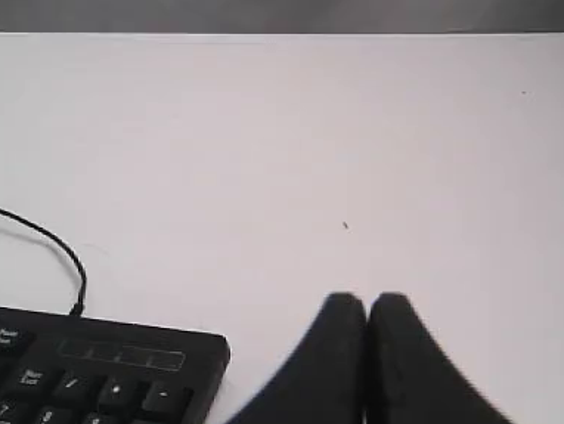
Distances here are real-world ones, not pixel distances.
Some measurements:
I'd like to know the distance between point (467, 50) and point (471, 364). 14.2 inches
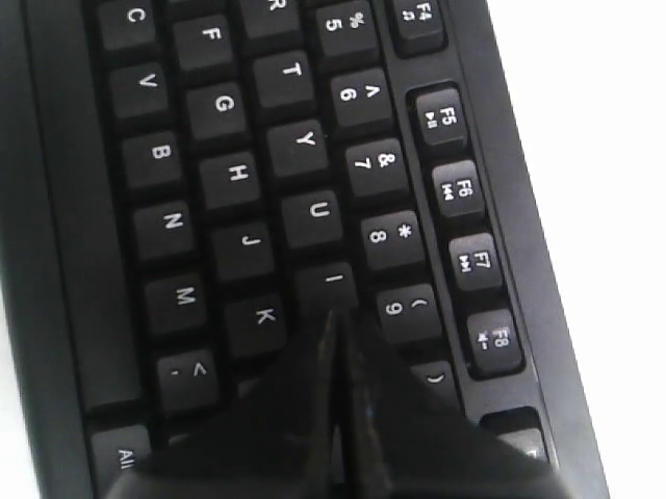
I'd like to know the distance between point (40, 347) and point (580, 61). 6.7 inches
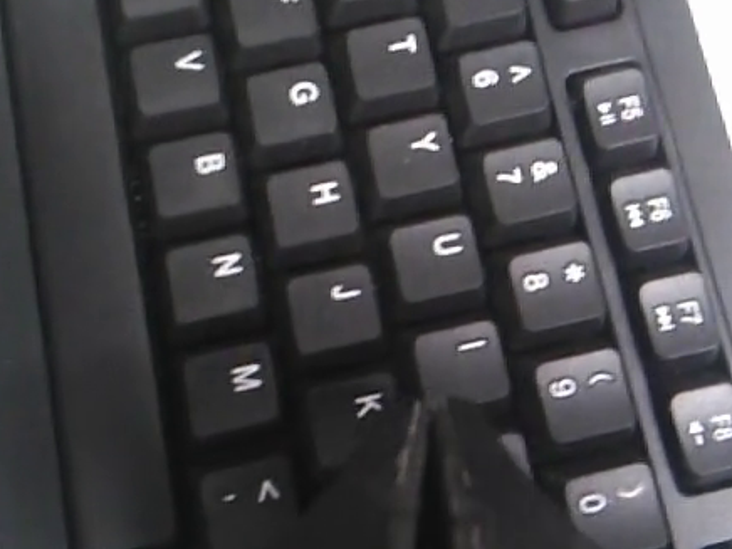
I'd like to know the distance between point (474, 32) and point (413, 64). 0.5 inches
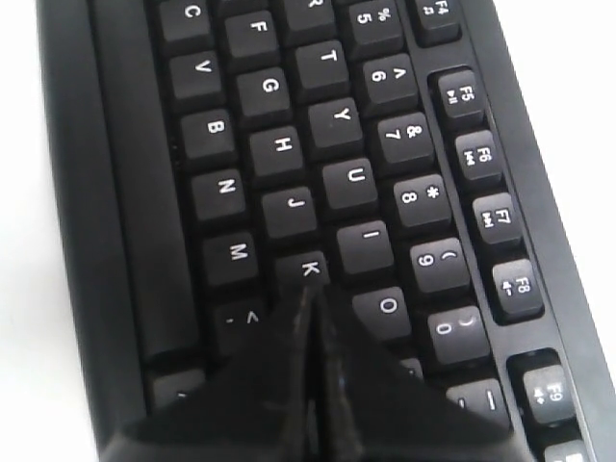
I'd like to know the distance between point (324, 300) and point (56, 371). 3.7 inches
